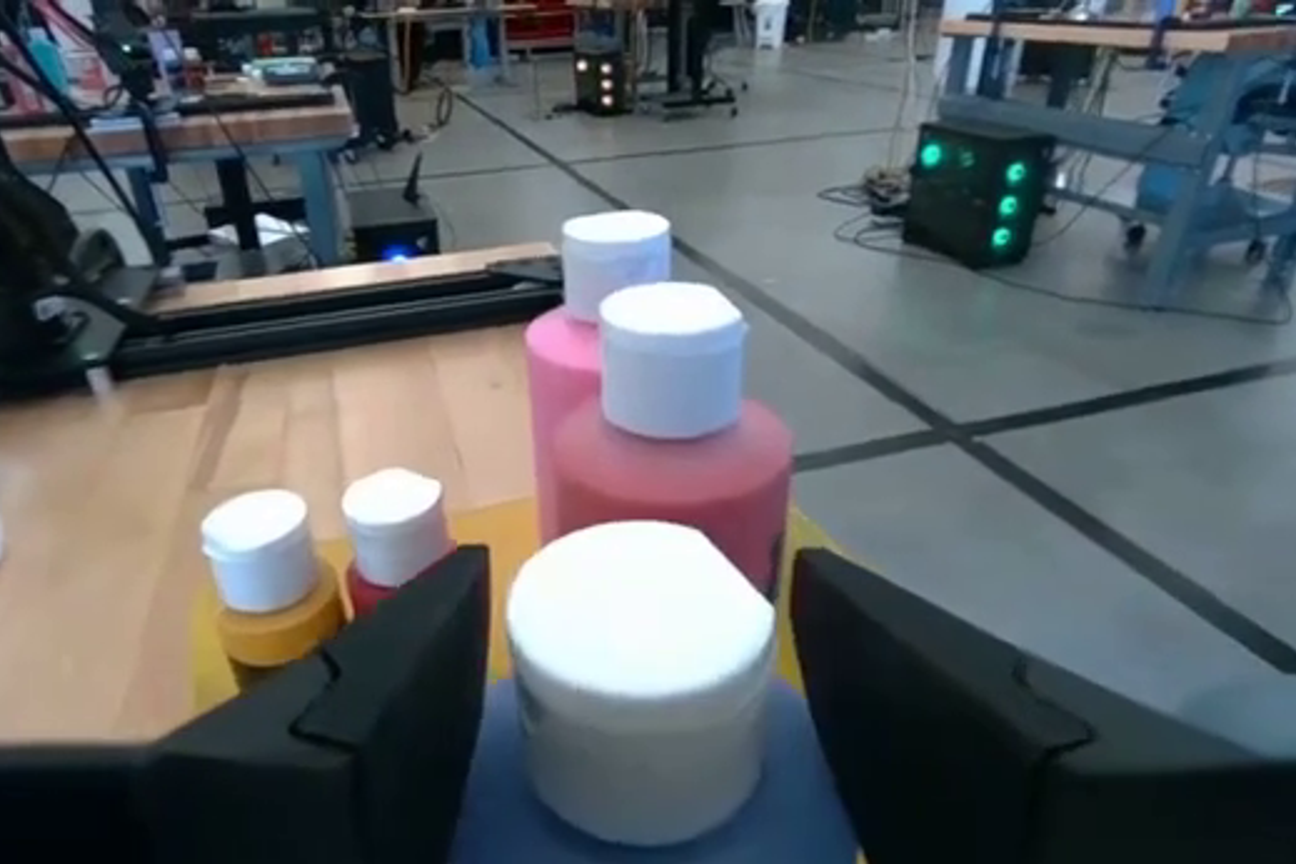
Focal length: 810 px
Q: Looking at the picture, what's the actual width of the white cap at column 672, row 328? Round it.
A: 1 inch
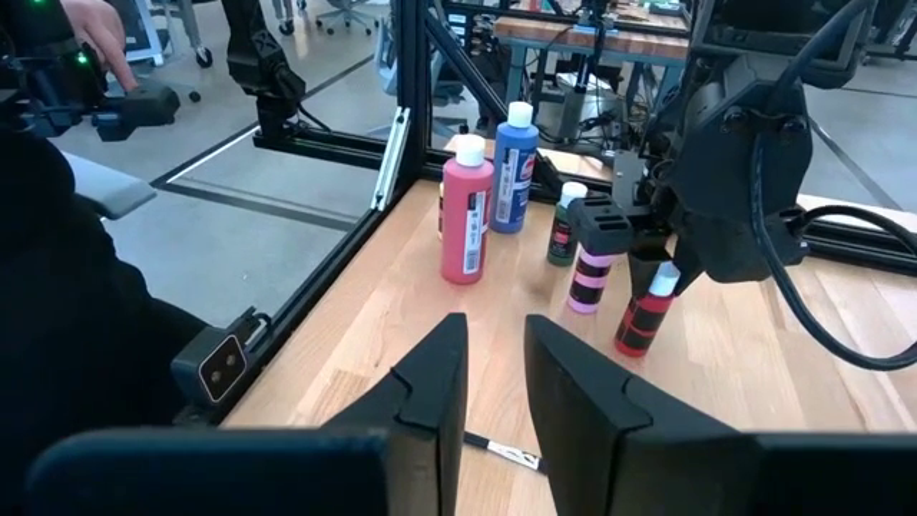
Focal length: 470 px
Q: Looking at the picture, what's the actual width of the pink bottle? Round it.
A: 2 inches
